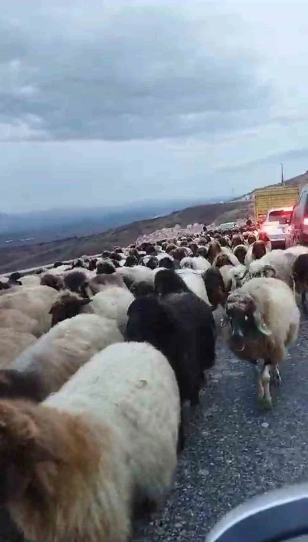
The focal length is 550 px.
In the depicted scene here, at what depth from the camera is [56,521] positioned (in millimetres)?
2711

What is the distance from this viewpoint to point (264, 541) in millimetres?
1421

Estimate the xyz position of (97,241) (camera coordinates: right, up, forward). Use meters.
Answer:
(-7.52, 3.89, 73.88)

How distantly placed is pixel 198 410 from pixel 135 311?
1.57m

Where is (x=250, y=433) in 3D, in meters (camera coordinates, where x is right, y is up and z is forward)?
(1.04, -1.75, 5.95)

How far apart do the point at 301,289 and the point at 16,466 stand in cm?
927

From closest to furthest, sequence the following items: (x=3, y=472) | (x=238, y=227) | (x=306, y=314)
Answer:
1. (x=3, y=472)
2. (x=306, y=314)
3. (x=238, y=227)

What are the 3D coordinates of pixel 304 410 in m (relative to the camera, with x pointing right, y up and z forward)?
(1.74, -1.61, 6.38)

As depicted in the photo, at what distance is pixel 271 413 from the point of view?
21.1ft

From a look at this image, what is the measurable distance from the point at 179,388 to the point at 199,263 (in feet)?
25.6

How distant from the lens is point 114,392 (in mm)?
4141

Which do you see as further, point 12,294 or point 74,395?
point 12,294

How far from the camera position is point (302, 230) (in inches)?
516

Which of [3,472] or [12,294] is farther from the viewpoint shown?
[12,294]

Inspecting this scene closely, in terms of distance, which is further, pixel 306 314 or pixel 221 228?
pixel 221 228

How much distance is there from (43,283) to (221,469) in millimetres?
6809

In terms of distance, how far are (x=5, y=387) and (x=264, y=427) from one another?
2883 mm

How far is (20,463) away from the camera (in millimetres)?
2586

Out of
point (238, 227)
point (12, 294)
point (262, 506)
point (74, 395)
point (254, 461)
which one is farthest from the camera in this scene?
point (238, 227)

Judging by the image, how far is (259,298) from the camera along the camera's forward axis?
7316 mm

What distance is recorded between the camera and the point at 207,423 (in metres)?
6.36

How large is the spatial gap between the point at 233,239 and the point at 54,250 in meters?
52.6

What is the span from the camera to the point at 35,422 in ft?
9.18
